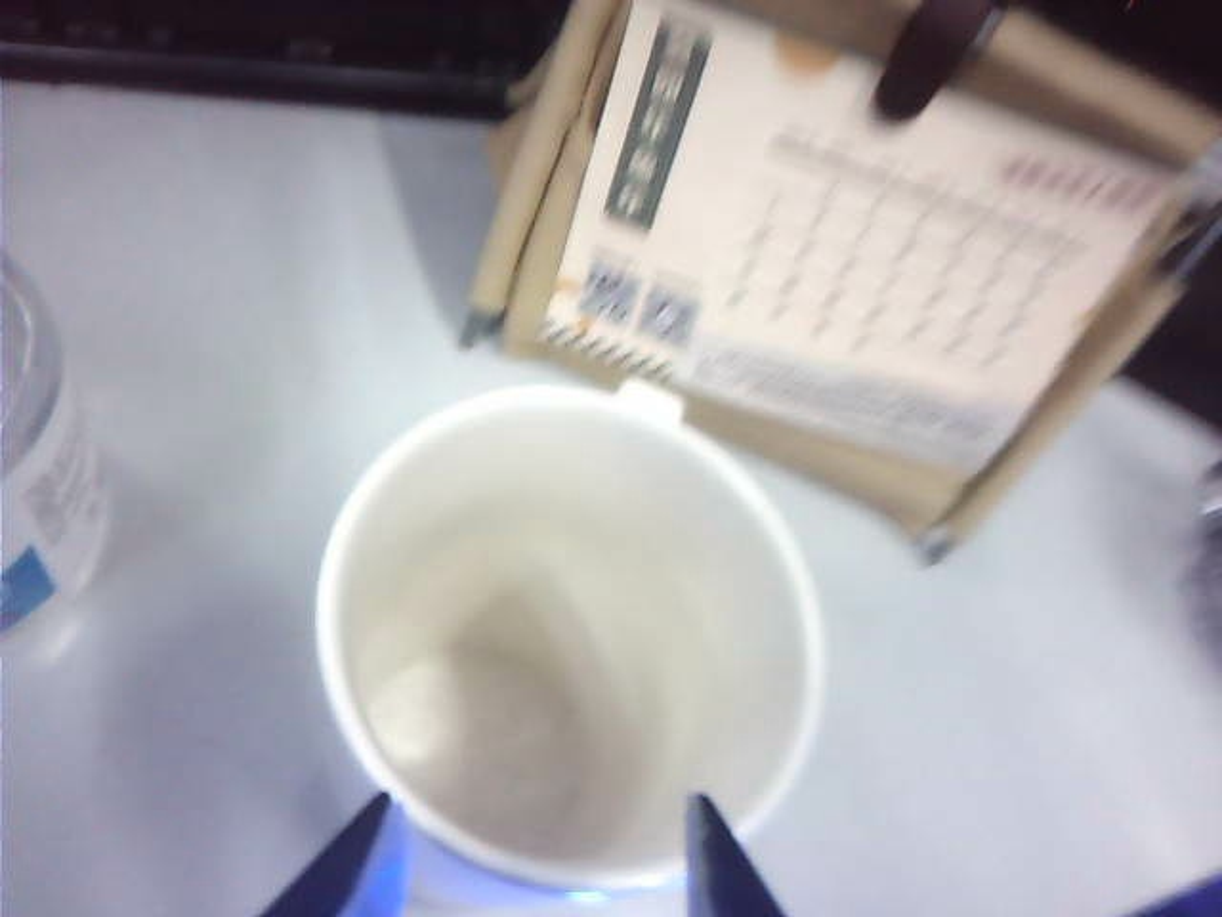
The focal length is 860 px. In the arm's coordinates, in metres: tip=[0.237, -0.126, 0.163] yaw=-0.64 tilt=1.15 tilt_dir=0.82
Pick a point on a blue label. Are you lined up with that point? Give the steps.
Blue label: pixel (27, 587)
Going straight down, the gripper lands at: (505, 858)
Error right in the image ~ -0.108 m
Error up in the image ~ 0.068 m
Image right, in the arm's axes = (cos(yaw), sin(yaw)) = (cos(-0.64), sin(-0.64)) = (0.802, -0.597)
Image up, in the arm's axes = (-sin(yaw), cos(yaw)) = (0.597, 0.802)
Move = error right * image right + error up * image up = -0.108 * (0.802, -0.597) + 0.068 * (0.597, 0.802) = (-0.046, 0.119) m
Target = tip + move = (0.237, -0.126) + (-0.046, 0.119) = (0.191, -0.007) m
Distance to move = sqrt((-0.046)**2 + 0.119**2) = 0.128 m
Lined up (within 0.02 m)? 0.128 >= 0.02, so no
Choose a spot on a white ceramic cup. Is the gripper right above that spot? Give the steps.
White ceramic cup: pixel (569, 640)
Going straight down, the gripper lands at: (505, 858)
Error right in the image ~ 0.022 m
Error up in the image ~ 0.070 m
Image right, in the arm's axes = (cos(yaw), sin(yaw)) = (cos(-0.64), sin(-0.64)) = (0.802, -0.597)
Image up, in the arm's axes = (-sin(yaw), cos(yaw)) = (0.597, 0.802)
Move = error right * image right + error up * image up = 0.022 * (0.802, -0.597) + 0.070 * (0.597, 0.802) = (0.059, 0.043) m
Target = tip + move = (0.237, -0.126) + (0.059, 0.043) = (0.296, -0.083) m
Distance to move = sqrt(0.059**2 + 0.043**2) = 0.073 m
Lined up (within 0.02 m)? 0.073 >= 0.02, so no
